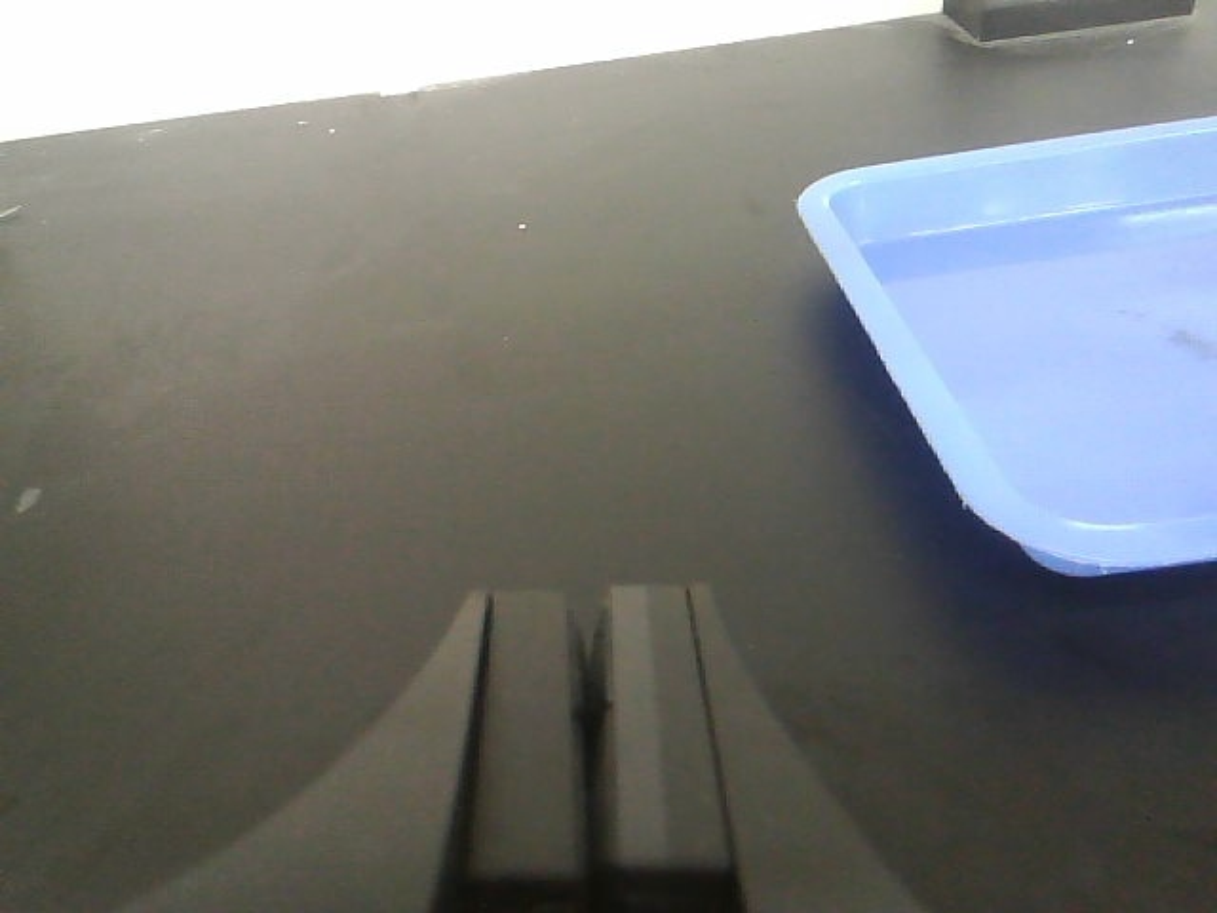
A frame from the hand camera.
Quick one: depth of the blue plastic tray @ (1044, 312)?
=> 376 mm
